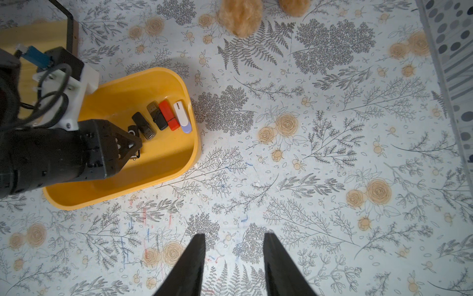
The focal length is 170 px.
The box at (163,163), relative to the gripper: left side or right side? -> left
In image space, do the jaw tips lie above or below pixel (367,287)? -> above
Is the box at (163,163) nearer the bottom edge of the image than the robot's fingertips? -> no
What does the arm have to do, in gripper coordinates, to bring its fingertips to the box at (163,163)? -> left 132 millimetres, down 72 millimetres, forward 196 millimetres
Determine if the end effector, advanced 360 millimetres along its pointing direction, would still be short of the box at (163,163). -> no
